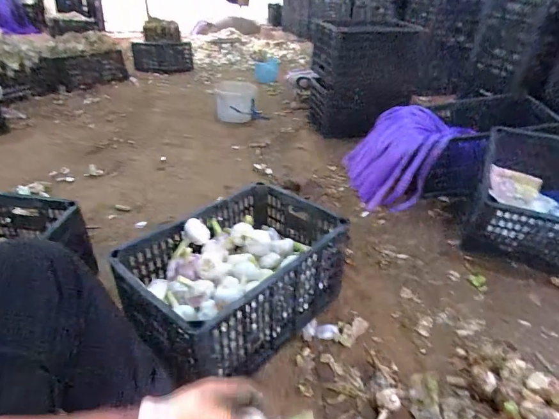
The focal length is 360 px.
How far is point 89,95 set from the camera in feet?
8.345

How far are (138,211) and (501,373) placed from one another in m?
1.152

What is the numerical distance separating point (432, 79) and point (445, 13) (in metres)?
0.613

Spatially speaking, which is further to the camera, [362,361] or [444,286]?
[444,286]

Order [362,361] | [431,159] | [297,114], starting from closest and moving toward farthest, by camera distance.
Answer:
[362,361]
[431,159]
[297,114]

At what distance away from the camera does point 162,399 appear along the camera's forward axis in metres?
0.338

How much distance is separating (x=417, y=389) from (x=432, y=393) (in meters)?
0.027

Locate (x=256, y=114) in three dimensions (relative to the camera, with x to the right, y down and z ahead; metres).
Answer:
(-0.134, -0.561, 2.156)

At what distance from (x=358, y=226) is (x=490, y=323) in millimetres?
467

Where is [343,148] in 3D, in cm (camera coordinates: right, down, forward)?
(29.0, -27.8, 166.1)

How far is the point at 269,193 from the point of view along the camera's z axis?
3.195 ft

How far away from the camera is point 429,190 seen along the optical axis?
1.252 meters

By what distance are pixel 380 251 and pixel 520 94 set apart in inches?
34.19

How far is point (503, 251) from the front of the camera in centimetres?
101.7

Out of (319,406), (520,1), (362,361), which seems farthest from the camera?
(520,1)

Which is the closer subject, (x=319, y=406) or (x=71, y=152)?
(x=319, y=406)

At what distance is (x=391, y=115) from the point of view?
1.415m

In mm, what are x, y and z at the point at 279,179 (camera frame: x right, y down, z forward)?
(1, -124, 1491)

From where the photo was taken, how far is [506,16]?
4.653ft

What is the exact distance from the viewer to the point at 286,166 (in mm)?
1628

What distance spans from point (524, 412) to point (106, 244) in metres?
1.081

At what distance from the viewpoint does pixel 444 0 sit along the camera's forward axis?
204.6cm

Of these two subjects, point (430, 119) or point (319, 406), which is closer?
point (319, 406)
